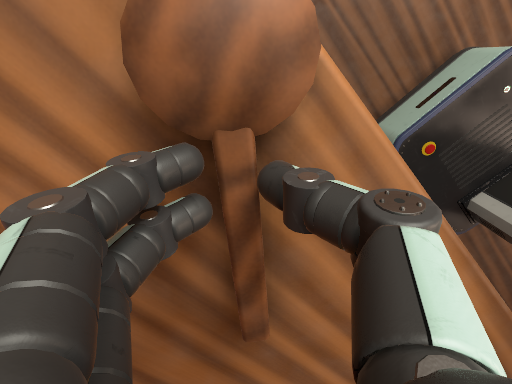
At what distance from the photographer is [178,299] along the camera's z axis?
0.246 m

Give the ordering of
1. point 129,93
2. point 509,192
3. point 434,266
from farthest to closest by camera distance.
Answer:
point 509,192
point 129,93
point 434,266

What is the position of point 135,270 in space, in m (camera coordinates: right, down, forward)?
(-0.049, 0.032, 0.111)

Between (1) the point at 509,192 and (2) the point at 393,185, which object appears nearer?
(2) the point at 393,185

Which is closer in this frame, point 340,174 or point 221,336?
point 340,174

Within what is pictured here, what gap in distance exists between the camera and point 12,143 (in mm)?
174

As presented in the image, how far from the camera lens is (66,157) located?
7.11 inches

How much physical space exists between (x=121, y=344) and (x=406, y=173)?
20.9 cm

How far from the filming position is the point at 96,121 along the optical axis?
0.172 meters

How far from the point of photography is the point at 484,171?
955mm

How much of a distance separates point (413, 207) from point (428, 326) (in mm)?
47

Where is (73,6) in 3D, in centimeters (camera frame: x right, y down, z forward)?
(-9.8, -10.0, 14.5)

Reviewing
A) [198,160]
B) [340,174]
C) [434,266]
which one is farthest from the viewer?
[340,174]

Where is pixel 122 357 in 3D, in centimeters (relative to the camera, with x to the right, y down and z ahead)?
(-3.8, 4.7, 7.7)

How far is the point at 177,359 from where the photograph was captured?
0.285 metres

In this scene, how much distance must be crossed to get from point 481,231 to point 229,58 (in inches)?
70.31

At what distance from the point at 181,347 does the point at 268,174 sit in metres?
0.232

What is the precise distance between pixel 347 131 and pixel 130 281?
16.0 centimetres

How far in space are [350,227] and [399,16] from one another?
1.156 m

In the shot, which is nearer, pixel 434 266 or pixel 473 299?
pixel 434 266

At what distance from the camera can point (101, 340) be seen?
7.6 centimetres

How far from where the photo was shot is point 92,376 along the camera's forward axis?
0.219 feet

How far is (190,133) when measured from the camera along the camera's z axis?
151 mm
